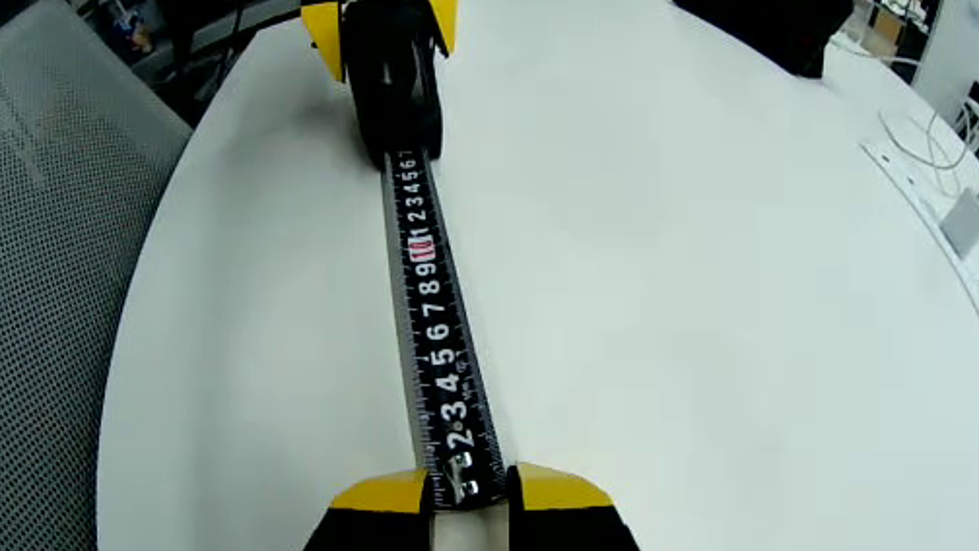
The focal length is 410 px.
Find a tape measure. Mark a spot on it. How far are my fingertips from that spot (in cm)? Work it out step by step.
Where the fingertips would meet: pixel (471, 466), depth: about 12.5 cm
Tape measure: pixel (445, 390), depth: about 13.5 cm
Forward = object depth - fingertip depth = 13.5 - 12.5 = 1.0 cm
Right of the fingertips: about -0.8 cm
Down from the fingertips: about -2.4 cm
Distance = sqrt(forward^2 + right^2 + down^2) = sqrt(1.0^2 + (-0.8)^2 + (-2.4)^2) = 2.7 cm
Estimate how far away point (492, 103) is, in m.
0.25
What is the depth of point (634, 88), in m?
0.26
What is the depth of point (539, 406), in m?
0.14
